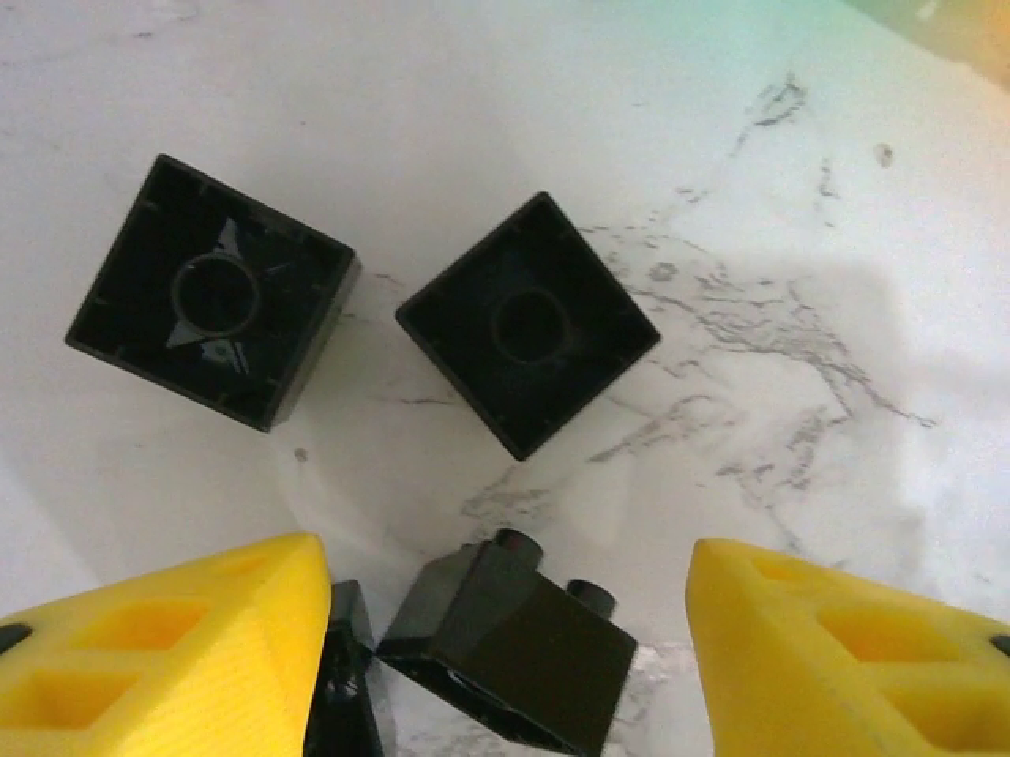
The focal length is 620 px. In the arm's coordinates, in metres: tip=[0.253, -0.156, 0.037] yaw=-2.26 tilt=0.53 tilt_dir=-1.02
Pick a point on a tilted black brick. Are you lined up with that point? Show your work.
Tilted black brick: pixel (505, 647)
Where the gripper would land: (507, 565)
Gap right in the image ≈ -0.001 m
Gap up in the image ≈ -0.011 m
Image right, in the arm's axes = (cos(yaw), sin(yaw)) = (cos(-2.26), sin(-2.26)) = (-0.636, -0.772)
Image up, in the arm's axes = (-sin(yaw), cos(yaw)) = (0.772, -0.636)
Move = gap right × image right + gap up × image up = -0.001 × (-0.636, -0.772) + (-0.011) × (0.772, -0.636) = (-0.008, 0.008) m
New position = tip + move = (0.253, -0.156) + (-0.008, 0.008) = (0.245, -0.148) m
Length of the move = √((-0.008)² + 0.008²) = 0.011 m
Lined up (within 0.02 m)? 0.011 < 0.02, so yes
